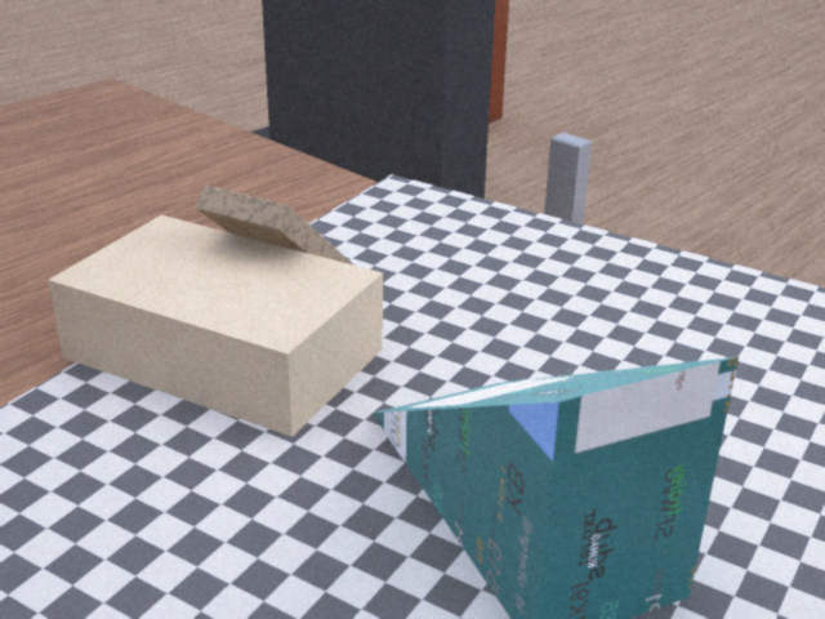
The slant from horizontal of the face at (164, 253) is 0 degrees.
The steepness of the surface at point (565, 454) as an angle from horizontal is 90 degrees.
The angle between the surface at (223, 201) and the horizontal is 46 degrees.
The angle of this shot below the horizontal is 30 degrees.
